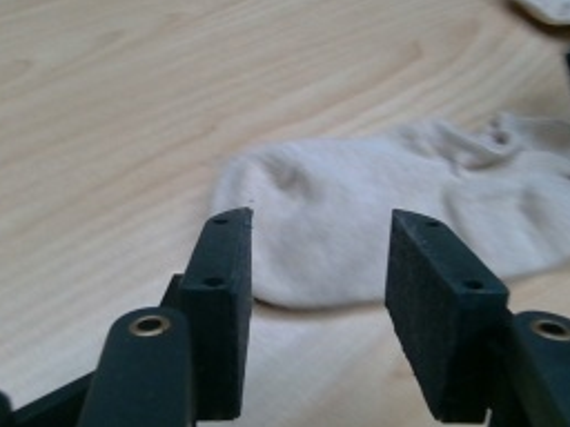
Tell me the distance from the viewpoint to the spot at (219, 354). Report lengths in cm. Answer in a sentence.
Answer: The spot at (219, 354) lies at roughly 7.6 centimeters from the camera.
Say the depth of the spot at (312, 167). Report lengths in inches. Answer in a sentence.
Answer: Along the camera's viewing axis, the spot at (312, 167) is 8.0 inches out.
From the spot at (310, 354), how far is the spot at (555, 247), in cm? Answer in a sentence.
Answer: The real-world distance between the spot at (310, 354) and the spot at (555, 247) is approximately 10.7 centimeters.
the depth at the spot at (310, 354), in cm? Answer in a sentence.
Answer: Measured from the camera, the spot at (310, 354) is 15.2 centimeters away.
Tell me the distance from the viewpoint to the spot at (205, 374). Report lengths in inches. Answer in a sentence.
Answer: From the viewpoint of this photo, the spot at (205, 374) is 3.0 inches away.
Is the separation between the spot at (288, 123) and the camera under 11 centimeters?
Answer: No
